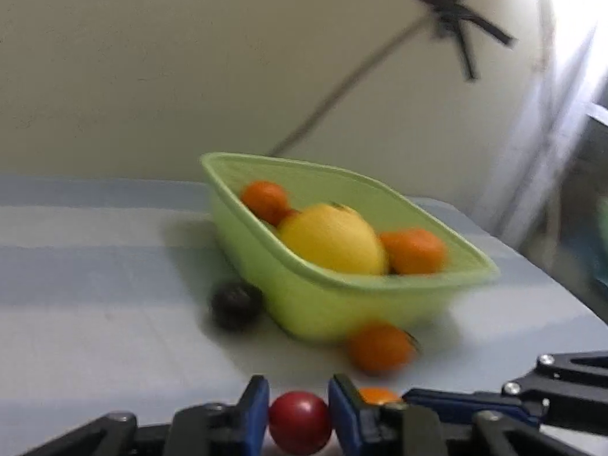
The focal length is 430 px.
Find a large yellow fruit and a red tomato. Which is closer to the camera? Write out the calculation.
Large yellow fruit: at (332, 236), depth ≈ 23.6 cm
Red tomato: at (300, 420), depth ≈ 14.2 cm
Compare the depths: 14.2 < 23.6
Closer: red tomato
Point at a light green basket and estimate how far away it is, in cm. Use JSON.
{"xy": [316, 302], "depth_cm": 21.7}
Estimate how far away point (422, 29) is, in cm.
42.3
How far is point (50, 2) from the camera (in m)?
0.231
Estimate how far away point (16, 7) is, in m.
0.217
